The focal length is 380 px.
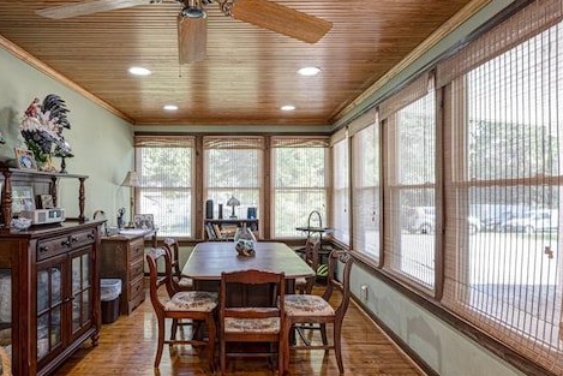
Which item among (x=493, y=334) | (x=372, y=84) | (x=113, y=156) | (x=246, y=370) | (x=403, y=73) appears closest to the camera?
(x=493, y=334)

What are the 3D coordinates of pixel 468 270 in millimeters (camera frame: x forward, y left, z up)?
(2303, -1104, -492)

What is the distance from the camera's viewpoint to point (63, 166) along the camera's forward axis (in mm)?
3056

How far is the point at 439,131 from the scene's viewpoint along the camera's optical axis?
8.67ft

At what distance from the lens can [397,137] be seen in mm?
3400

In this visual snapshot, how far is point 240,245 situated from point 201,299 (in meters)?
0.69

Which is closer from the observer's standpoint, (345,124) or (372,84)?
(372,84)

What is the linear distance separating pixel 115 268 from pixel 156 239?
1.40m

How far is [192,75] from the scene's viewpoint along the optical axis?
3487 millimetres

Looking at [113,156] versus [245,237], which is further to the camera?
[113,156]

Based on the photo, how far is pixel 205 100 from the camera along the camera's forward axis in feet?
14.6

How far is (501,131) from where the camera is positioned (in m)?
2.02

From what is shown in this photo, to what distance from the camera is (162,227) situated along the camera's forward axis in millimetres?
5599

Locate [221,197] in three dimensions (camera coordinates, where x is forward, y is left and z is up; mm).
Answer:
(5727, 928, -148)

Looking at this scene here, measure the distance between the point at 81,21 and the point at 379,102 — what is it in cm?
265

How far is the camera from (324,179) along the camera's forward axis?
590 cm

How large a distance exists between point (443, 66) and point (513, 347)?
5.62 ft

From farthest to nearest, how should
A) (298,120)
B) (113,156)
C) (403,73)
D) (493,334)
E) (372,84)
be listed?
(298,120), (113,156), (372,84), (403,73), (493,334)

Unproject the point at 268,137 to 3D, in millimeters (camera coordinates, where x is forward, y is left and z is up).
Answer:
(5771, 211, 770)

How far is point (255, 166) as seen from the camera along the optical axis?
579 centimetres

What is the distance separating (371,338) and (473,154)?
198 cm

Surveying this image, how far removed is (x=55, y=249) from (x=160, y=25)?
1661 millimetres

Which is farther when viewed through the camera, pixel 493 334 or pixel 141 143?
pixel 141 143
